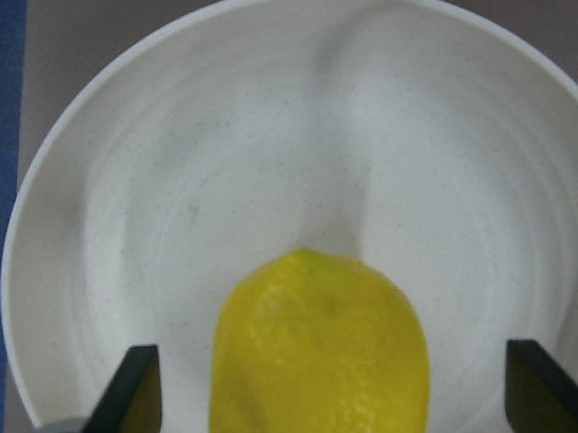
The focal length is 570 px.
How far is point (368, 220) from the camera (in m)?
0.189
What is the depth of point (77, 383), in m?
0.189
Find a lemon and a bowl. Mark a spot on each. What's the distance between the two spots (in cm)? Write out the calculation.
Lemon: at (321, 359), depth ≈ 13.6 cm
Bowl: at (375, 126), depth ≈ 18.3 cm
Offset in the image plane ≈ 6.1 cm
Depth offset = 18.3 - 13.6 = 4.7 cm
Straight-line distance = √(offset in the image plane² + depth offset²) = √(6.1² + 4.7²) = 7.7 cm
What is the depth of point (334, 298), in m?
0.143
